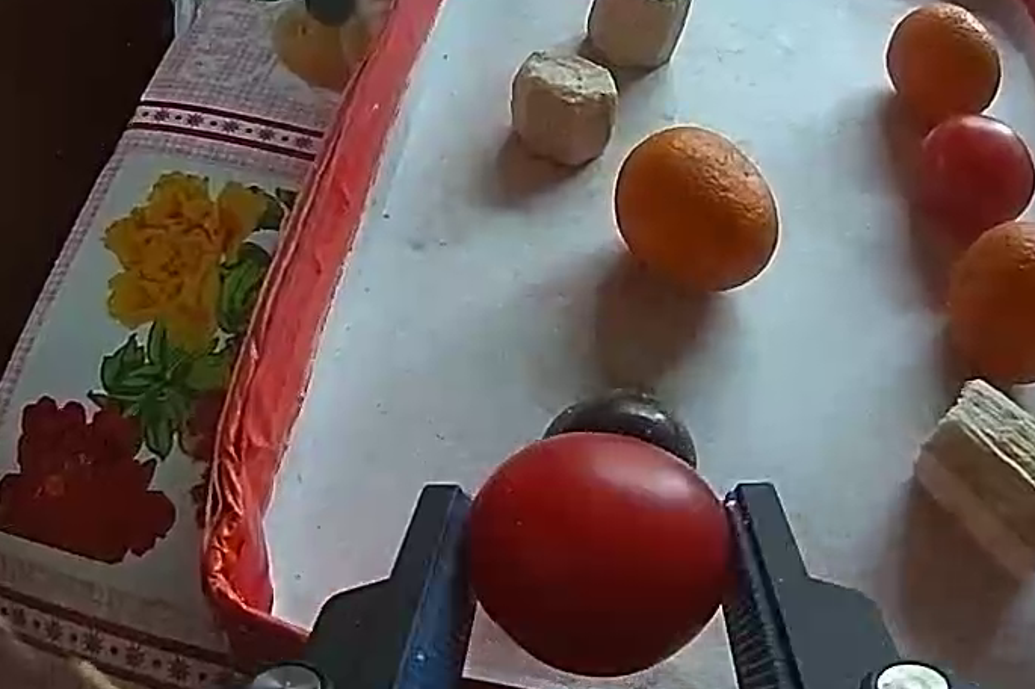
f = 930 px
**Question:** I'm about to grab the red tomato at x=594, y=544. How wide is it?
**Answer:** 3.1 centimetres.

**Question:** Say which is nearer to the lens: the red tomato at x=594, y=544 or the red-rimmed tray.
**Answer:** The red tomato.

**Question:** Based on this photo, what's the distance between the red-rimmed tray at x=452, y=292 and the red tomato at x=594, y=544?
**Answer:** 9.6 centimetres.

